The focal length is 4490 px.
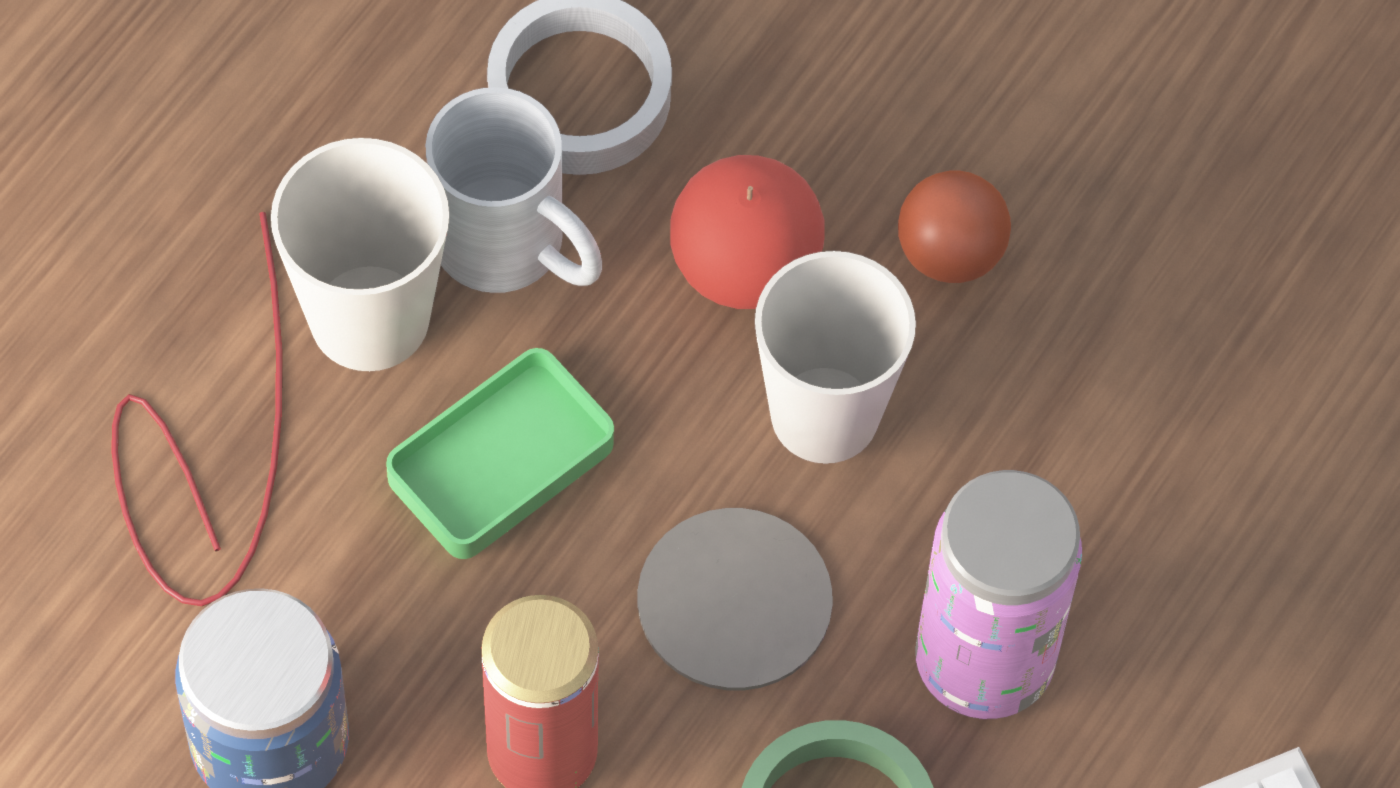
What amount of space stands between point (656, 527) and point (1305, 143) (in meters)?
0.400

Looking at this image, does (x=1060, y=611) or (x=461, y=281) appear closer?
(x=1060, y=611)

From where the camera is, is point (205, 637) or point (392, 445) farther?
point (392, 445)

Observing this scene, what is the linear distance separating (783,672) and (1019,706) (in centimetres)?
11.5

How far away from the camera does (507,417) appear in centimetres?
223.5

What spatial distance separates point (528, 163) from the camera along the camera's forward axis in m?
2.269

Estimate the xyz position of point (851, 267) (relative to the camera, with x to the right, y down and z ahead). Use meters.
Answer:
(0.073, -0.061, 2.172)

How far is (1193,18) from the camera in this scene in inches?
92.42

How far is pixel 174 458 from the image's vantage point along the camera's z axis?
7.297 ft

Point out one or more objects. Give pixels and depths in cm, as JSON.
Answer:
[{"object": "tray", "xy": [500, 453], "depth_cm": 222.6}, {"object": "coaster", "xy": [734, 599], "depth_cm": 219.4}]

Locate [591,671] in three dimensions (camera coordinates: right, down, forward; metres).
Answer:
(-0.049, 0.126, 2.039)

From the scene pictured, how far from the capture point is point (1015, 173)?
2.305 metres

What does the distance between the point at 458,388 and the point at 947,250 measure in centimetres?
25.4

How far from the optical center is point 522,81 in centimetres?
232.2

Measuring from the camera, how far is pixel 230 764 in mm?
2091

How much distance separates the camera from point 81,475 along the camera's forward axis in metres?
2.219

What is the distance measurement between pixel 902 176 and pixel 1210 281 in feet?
0.545
